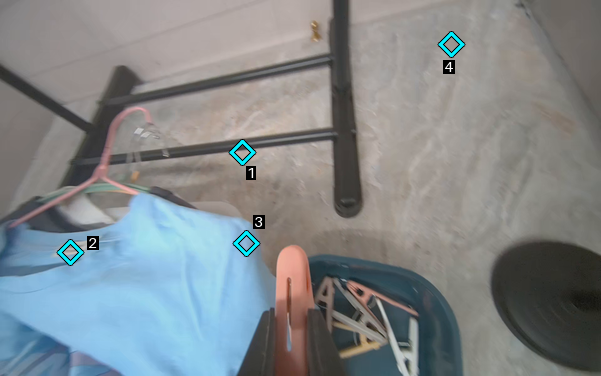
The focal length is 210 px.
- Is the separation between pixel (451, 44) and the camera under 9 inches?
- No.
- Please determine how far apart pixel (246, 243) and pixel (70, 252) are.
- 8.4 inches or so.
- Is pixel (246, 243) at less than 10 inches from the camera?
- Yes.
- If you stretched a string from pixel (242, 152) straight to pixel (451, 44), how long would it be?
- My estimate is 16.1 inches.
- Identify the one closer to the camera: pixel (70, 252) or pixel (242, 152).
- Closer: pixel (70, 252)
